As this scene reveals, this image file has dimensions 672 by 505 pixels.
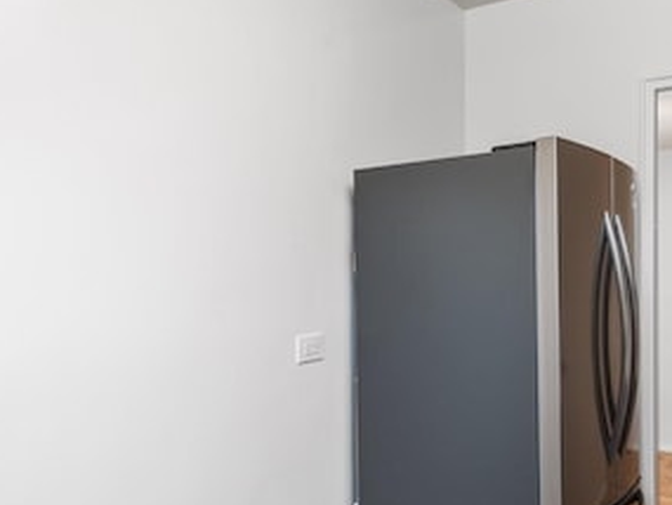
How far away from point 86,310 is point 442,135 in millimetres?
1743

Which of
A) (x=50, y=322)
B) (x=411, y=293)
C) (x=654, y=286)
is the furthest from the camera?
(x=654, y=286)

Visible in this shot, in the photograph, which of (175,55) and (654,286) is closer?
(175,55)

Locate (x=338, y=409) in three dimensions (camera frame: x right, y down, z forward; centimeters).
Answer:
(1, 49, 230)

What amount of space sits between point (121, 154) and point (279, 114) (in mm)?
581

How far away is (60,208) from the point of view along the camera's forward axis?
1.54 m

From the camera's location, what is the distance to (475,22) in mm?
3112

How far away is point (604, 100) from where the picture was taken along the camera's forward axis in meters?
2.79

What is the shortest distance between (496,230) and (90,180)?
1011 mm

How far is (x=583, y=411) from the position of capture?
1961 millimetres

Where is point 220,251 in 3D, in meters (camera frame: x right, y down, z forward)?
(-0.29, 0.00, 1.89)

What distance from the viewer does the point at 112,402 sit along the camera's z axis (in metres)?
1.60

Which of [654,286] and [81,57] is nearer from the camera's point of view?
[81,57]

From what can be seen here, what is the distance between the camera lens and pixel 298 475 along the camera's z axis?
2112 mm

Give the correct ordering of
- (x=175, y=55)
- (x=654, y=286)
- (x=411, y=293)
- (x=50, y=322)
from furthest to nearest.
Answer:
1. (x=654, y=286)
2. (x=411, y=293)
3. (x=175, y=55)
4. (x=50, y=322)

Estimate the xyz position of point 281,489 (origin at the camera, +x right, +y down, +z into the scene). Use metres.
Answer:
(-0.15, 0.67, 2.05)

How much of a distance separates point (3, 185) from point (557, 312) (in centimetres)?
129

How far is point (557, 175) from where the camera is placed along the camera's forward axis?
1883 millimetres

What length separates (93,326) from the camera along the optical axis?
1576 mm

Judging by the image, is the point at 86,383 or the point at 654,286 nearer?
the point at 86,383

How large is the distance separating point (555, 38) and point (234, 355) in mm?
1809

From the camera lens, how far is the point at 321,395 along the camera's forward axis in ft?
7.31

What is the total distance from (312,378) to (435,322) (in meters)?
0.40
